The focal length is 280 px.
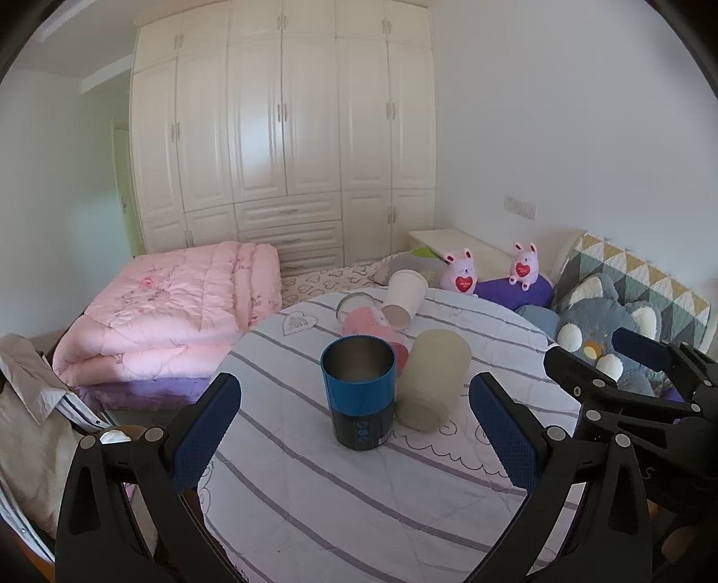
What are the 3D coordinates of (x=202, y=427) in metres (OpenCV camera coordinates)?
(-0.047, 0.041, 0.070)

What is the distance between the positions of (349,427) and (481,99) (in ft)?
6.017

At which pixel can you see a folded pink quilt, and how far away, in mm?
(175, 310), 784 mm

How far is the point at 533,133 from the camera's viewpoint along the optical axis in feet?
3.231

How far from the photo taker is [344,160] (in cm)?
179.2

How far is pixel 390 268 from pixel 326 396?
118.1 cm

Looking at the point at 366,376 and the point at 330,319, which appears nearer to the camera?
the point at 366,376

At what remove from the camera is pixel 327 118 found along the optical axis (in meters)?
1.625

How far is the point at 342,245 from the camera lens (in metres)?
2.060

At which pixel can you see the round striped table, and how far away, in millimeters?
(359, 485), 210 millimeters

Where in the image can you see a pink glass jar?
[369,324]

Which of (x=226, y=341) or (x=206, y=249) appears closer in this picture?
(x=226, y=341)

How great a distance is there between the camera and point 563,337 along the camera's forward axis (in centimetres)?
64.9

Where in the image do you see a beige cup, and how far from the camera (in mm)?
[432, 379], 256 mm

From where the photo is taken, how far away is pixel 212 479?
0.201 meters

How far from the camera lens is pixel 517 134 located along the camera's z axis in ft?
3.573

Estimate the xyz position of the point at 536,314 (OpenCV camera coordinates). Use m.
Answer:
(0.589, 0.061, 0.749)

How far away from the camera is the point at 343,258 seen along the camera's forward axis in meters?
2.107

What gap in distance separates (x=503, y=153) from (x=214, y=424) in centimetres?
168.3

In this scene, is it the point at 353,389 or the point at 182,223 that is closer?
the point at 353,389

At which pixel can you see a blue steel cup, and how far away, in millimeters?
(360, 397), 207 millimeters

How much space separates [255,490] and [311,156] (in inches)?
75.53

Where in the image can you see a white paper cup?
(404,296)
